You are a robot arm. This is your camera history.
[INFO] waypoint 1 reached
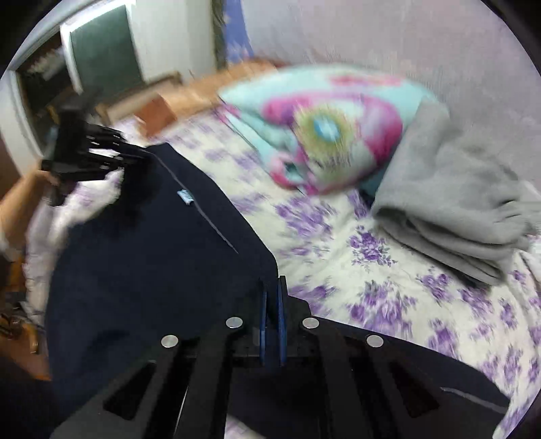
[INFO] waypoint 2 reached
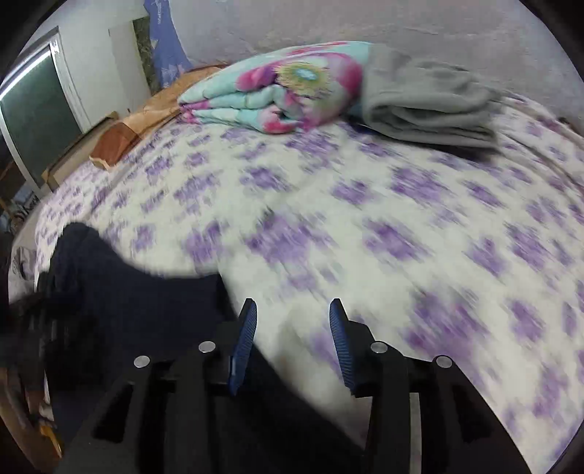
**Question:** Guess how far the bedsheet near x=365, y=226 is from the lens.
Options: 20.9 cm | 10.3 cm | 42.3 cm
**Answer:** 20.9 cm

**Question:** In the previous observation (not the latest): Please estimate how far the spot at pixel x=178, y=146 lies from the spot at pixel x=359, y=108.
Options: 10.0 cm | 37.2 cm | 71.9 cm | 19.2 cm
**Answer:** 37.2 cm

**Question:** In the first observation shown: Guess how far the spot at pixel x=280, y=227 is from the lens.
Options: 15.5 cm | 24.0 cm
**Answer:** 24.0 cm

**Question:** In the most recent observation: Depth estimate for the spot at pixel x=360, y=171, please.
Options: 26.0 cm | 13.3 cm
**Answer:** 26.0 cm

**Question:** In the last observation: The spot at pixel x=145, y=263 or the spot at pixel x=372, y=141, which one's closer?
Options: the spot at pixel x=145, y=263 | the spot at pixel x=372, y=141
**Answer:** the spot at pixel x=145, y=263

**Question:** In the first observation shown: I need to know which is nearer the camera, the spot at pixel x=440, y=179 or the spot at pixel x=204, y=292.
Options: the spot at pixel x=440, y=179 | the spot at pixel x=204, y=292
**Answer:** the spot at pixel x=204, y=292

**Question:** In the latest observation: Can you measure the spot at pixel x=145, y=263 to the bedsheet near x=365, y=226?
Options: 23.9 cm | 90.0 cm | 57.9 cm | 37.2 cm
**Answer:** 23.9 cm

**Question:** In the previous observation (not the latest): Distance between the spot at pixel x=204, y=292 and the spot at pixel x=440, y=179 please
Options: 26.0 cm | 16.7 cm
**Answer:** 26.0 cm

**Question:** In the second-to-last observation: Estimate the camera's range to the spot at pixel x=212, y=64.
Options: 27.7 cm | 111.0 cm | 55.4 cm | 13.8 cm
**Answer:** 111.0 cm

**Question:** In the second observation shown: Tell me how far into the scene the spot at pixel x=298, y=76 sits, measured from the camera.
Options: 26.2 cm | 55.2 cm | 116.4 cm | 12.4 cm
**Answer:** 26.2 cm

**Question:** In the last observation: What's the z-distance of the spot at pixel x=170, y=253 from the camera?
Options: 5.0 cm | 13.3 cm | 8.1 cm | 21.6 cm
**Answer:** 21.6 cm

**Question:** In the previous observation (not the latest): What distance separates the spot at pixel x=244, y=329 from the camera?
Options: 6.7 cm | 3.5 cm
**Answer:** 6.7 cm

